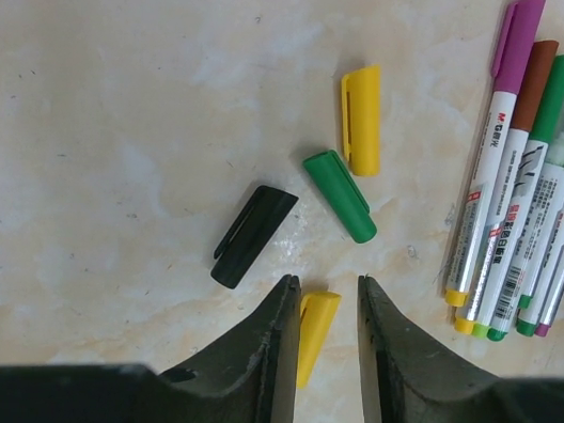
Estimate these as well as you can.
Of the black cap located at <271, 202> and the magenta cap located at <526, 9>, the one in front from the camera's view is the black cap.
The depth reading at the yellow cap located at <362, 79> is 17 centimetres.
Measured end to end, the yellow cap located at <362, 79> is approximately 4 centimetres.
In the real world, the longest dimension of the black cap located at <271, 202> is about 4 centimetres.
